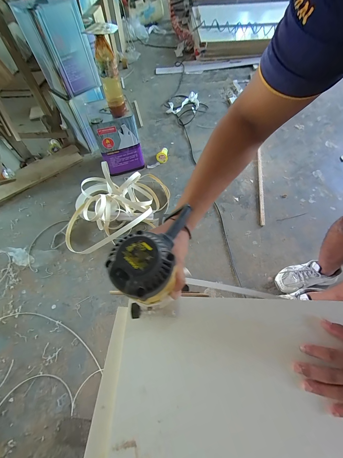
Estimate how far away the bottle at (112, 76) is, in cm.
90.6
